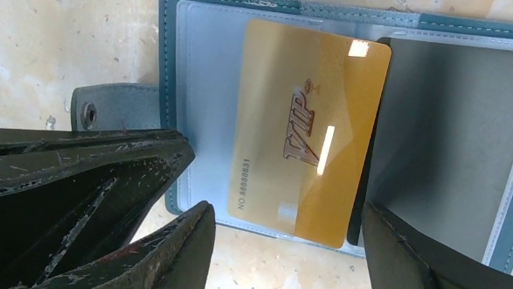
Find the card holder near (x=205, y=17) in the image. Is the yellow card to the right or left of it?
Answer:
right
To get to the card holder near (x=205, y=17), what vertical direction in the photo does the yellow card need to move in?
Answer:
up
